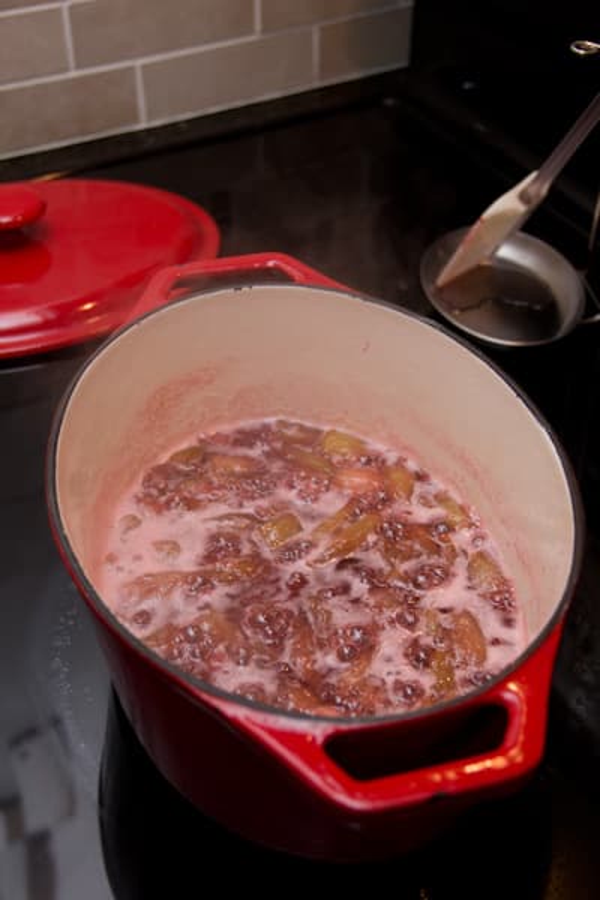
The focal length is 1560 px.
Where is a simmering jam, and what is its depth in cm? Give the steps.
Location: (311, 572)
Endpoints: (113, 524), (524, 629)
Size in the image = sqrt((524 - 113)**2 + (629 - 524)**2) = 424 px
Actual size ~ 23.1 cm
Distance = focal length * actual size / size in the image = 1560 * 23.1 / 424 = 85.0 cm
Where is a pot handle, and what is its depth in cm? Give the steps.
Location: (432, 777)
Endpoints: (294, 774), (543, 723)
Size in the image = sqrt((543 - 294)**2 + (774 - 723)**2) = 254 px
Actual size ~ 10.3 cm
Distance = focal length * actual size / size in the image = 1560 * 10.3 / 254 = 63.3 cm
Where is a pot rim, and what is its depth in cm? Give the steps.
Location: (248, 704)
Endpoints: (50, 501), (576, 573)
Size in the image = sqrt((576 - 50)**2 + (573 - 501)**2) = 531 px
Actual size ~ 22.0 cm
Distance = focal length * actual size / size in the image = 1560 * 22.0 / 531 = 64.6 cm
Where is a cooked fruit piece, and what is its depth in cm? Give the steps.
Location: (348, 539)
Endpoints: (315, 564), (378, 516)
Size in the image = sqrt((378 - 315)**2 + (564 - 516)**2) = 79 px
Actual size ~ 4.4 cm
Distance = focal length * actual size / size in the image = 1560 * 4.4 / 79 = 86.9 cm
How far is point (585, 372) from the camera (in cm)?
102.6
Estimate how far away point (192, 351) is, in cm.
87.9
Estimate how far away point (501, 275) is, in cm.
107.9
